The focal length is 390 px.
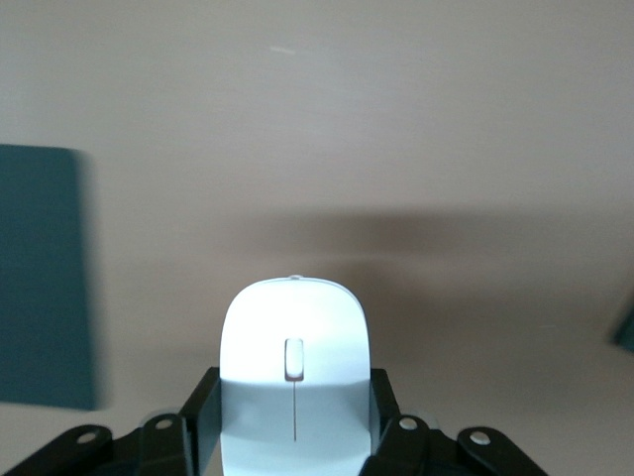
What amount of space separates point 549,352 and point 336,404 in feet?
0.64

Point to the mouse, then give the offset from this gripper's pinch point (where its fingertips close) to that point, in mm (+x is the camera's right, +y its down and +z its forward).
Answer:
(293,382), offset (0, -9, -19)

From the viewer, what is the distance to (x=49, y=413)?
313mm

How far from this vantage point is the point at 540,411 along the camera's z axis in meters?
0.28

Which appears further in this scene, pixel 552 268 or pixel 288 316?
pixel 552 268

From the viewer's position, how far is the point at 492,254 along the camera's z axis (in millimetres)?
252

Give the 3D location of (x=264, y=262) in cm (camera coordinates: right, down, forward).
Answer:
(-3.8, 1.4, 26.7)

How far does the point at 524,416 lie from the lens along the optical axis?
27.8 centimetres

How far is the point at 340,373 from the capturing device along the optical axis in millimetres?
146

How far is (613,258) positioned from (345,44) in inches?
8.60

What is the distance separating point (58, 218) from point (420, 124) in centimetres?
25.7

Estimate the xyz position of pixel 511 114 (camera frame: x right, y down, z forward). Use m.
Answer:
(0.116, -0.078, 0.232)

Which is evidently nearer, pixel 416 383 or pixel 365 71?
pixel 365 71

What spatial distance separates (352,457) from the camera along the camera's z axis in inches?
5.83

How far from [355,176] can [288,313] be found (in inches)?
5.03

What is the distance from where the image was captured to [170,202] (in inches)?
10.34

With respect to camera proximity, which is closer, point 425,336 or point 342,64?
point 342,64

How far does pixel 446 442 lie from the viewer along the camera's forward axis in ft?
0.37
